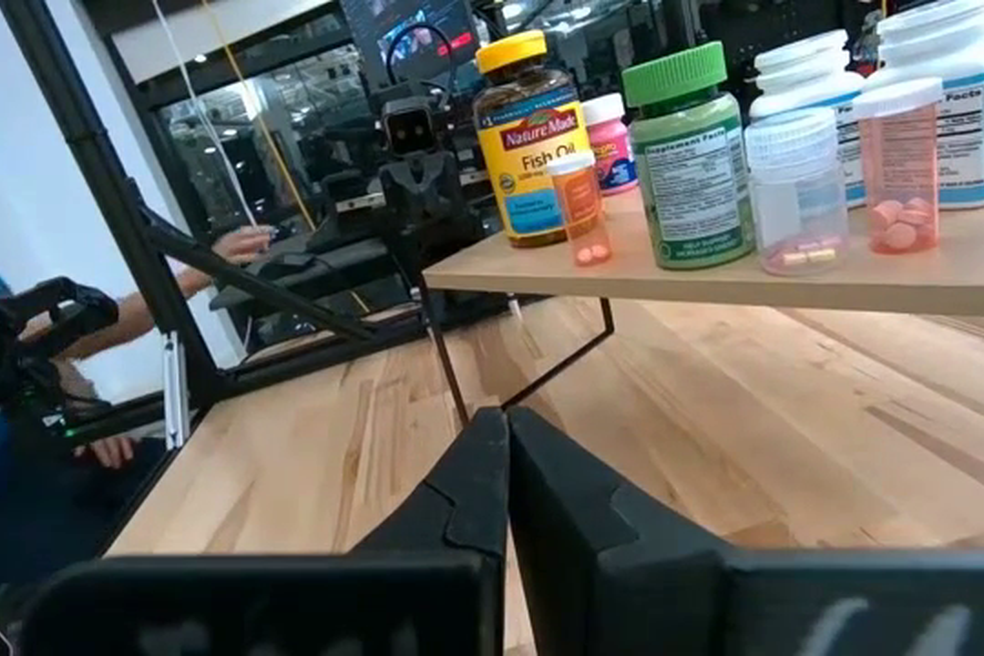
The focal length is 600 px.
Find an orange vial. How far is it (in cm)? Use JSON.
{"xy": [895, 110], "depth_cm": 22.1}
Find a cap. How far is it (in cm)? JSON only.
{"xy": [686, 71], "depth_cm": 25.8}
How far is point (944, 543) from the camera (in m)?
0.272
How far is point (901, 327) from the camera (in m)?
0.447
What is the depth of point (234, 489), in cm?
53.4
